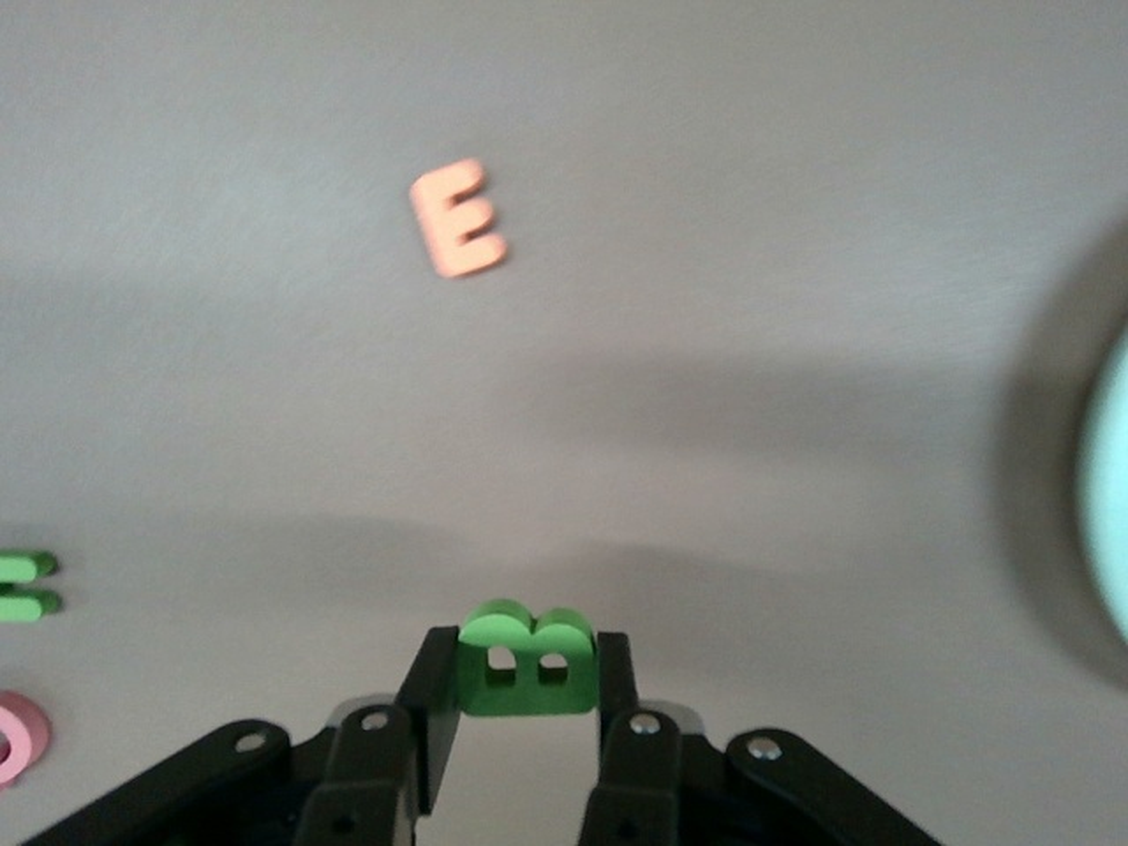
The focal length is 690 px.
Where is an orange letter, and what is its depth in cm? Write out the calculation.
Location: (452, 221)
Edge pixels: (442, 168), (474, 273)
Size in pixels = √((474 - 442)² + (273 - 168)²) = 110 px
Real size ≈ 3.3 cm
Distance = focal length · real size / size in pixels = 690 · 3.3 / 110 = 20.7 cm
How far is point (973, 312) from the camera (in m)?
0.224
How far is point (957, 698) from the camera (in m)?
0.248
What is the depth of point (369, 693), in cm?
24.8
